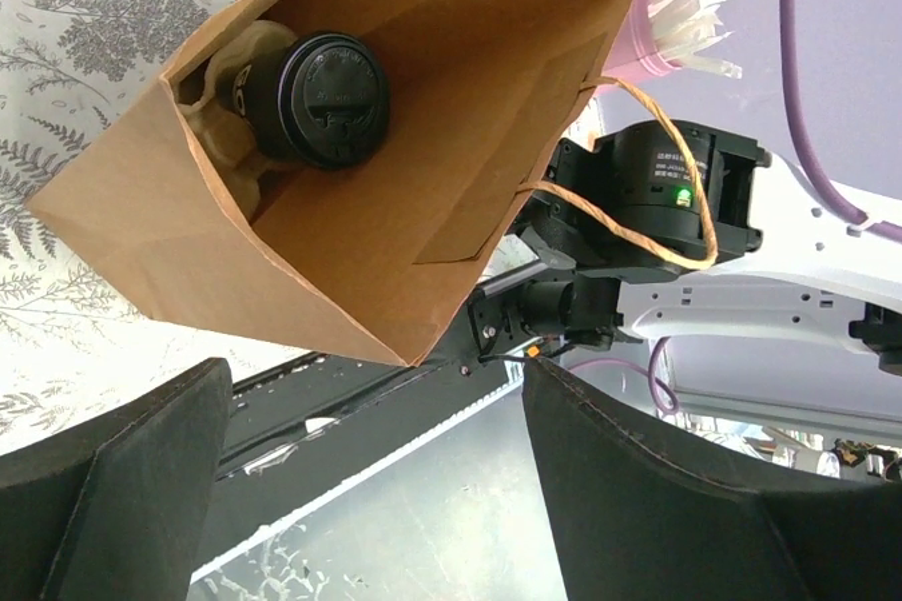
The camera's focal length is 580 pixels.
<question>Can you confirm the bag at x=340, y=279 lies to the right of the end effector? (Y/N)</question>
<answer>N</answer>
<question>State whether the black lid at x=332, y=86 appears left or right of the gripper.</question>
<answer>left</answer>
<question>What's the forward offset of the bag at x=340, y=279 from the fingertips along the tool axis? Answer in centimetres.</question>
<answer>11.4 cm</answer>
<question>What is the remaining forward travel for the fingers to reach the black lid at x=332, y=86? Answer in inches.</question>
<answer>10.4 in</answer>
